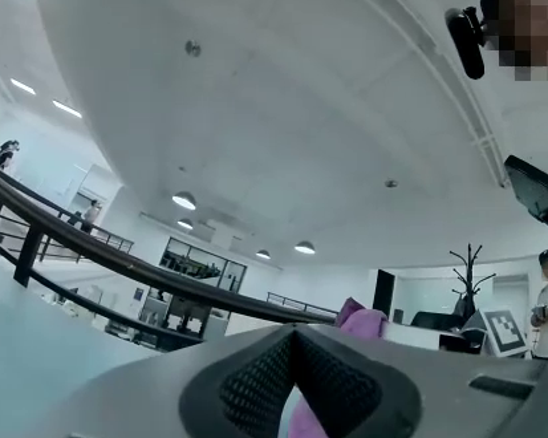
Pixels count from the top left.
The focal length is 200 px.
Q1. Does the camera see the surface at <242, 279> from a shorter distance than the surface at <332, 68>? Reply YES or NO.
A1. NO.

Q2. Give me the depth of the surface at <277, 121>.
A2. 3.32 meters.

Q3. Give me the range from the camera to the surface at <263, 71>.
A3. 2.55 meters.

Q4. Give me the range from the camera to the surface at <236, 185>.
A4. 5.33 meters.

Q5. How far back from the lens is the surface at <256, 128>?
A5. 3.58 meters.

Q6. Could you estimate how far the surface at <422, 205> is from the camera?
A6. 3.80 meters.

